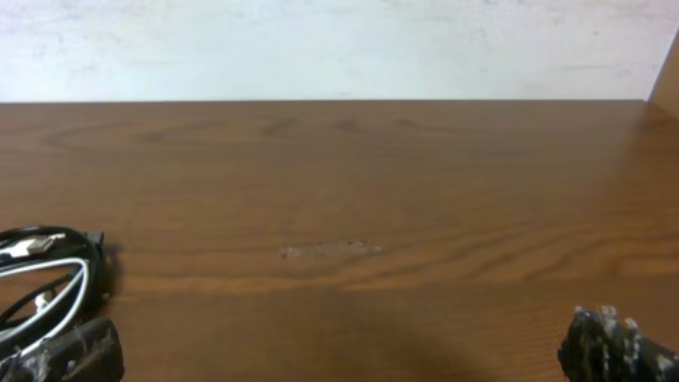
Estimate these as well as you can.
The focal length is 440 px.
the point at (x=15, y=41) or the point at (x=57, y=374) in front: the point at (x=57, y=374)
the point at (x=131, y=278) distance to camera: 31.7 cm
the point at (x=3, y=90) z-depth: 54.7 cm
the point at (x=98, y=296) vs the point at (x=589, y=156) closest: the point at (x=98, y=296)
the point at (x=217, y=72) camera depth: 56.8 cm
